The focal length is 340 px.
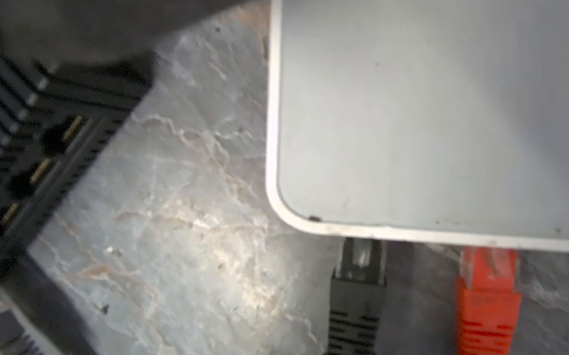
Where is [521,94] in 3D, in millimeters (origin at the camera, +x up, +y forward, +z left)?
(16, 63, -50)

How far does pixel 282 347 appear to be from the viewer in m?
0.10

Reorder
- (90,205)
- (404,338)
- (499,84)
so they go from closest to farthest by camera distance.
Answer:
(499,84) < (404,338) < (90,205)

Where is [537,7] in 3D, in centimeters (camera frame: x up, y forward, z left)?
(3.3, 6.1, -5.2)

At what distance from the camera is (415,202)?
6.9cm

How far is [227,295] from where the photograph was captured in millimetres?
104

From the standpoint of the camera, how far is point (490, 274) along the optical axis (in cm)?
7.2

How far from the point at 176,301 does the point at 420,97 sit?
8.9 centimetres

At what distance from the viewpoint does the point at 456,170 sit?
0.07 metres

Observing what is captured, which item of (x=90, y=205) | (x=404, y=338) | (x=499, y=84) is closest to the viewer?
(x=499, y=84)

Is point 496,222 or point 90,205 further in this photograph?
point 90,205

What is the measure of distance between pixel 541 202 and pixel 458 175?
0.72 inches

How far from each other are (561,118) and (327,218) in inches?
2.10

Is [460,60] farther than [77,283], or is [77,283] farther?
[77,283]

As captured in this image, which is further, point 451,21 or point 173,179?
point 173,179

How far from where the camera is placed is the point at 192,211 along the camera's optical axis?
105mm

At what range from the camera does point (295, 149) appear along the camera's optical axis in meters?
0.07

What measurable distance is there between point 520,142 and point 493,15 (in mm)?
25

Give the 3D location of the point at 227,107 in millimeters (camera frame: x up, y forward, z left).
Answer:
(19, 100, 15)

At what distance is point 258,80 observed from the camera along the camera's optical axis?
97 mm

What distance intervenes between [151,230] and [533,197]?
10.2 cm

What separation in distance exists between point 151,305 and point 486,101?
0.350ft

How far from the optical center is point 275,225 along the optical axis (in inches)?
3.89
